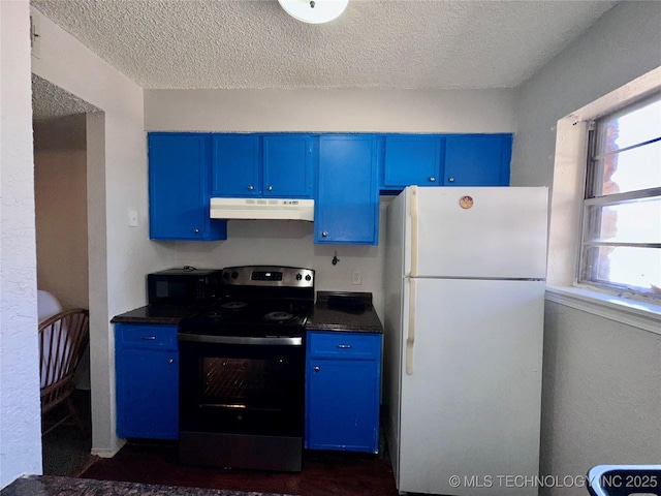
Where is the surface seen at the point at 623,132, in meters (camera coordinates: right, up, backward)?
(1.50, 0.59, -1.42)

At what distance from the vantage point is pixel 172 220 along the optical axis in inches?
83.7

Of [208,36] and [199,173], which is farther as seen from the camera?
[199,173]

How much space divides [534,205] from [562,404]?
3.44 ft

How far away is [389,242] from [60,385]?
2410 mm

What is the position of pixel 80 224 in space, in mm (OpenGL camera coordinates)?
(-2188, 203, -2416)

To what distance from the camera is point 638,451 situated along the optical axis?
3.48 feet

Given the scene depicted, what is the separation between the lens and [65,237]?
2.42 metres

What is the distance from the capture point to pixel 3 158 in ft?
1.94

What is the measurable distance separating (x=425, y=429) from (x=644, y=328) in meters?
1.08

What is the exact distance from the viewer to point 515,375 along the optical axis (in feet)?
4.86

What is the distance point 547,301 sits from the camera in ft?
5.13

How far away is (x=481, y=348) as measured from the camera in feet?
4.87

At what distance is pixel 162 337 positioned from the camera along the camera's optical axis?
5.93ft

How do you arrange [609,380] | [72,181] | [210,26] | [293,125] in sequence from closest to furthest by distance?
[609,380], [210,26], [293,125], [72,181]

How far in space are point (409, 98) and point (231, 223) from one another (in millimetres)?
1707

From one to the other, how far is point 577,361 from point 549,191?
0.92 meters

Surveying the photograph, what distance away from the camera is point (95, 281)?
5.84 feet

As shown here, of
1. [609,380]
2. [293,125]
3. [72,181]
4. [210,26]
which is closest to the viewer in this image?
[609,380]

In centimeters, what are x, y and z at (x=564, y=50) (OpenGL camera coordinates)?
(130, 110, -154)

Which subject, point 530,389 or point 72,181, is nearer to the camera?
point 530,389

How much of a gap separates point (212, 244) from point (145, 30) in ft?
4.83

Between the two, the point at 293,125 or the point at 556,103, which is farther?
the point at 293,125
